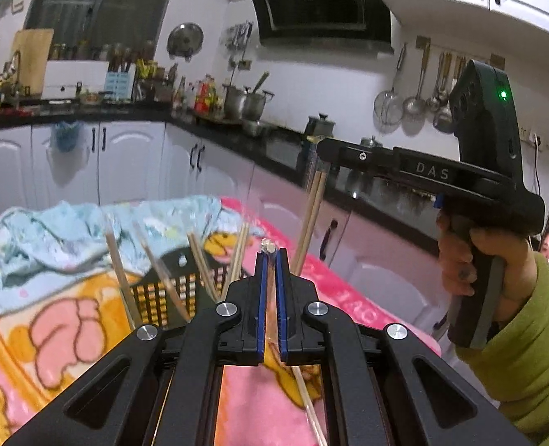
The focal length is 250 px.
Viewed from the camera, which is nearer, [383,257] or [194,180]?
[383,257]

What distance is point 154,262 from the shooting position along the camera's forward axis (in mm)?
265

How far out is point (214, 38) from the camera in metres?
1.661

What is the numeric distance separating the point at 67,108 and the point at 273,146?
1.256 meters

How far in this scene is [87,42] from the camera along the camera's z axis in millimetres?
1074

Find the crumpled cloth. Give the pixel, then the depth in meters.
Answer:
(62,235), 0.388 meters

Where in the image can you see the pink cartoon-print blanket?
(62, 333)

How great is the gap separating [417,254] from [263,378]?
43.6cm

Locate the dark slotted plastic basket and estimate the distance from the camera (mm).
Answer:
(180, 262), 301 mm

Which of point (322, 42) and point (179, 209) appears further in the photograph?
point (322, 42)

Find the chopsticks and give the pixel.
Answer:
(311, 223)

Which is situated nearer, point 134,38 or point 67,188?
point 67,188

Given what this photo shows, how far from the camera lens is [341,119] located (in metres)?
1.174

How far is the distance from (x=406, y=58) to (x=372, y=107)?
0.305m

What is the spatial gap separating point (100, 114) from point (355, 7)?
4.544ft

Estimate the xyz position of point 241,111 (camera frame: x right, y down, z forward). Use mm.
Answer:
(-173, -581, 1224)

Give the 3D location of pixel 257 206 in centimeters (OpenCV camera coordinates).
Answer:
(-6.1, -5.8, 89.4)

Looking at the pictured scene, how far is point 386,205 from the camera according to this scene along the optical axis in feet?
2.004

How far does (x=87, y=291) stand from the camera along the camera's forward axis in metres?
0.349

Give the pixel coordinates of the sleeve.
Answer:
(535,350)

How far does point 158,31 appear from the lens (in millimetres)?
1377

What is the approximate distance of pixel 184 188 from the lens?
4.180 ft
